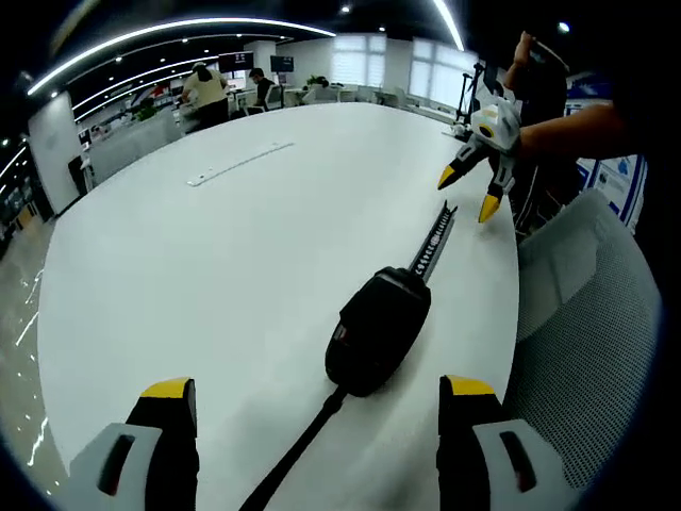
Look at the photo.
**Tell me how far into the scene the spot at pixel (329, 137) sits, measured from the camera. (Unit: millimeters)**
Around 600 mm

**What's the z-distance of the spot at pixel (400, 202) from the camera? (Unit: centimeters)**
Around 34.6 cm

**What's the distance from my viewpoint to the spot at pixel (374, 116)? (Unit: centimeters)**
Around 94.4 cm

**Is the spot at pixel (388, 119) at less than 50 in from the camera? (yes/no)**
Yes

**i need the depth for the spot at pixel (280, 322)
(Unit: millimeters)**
Around 203 mm

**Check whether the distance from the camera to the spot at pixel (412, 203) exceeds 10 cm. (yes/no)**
Yes

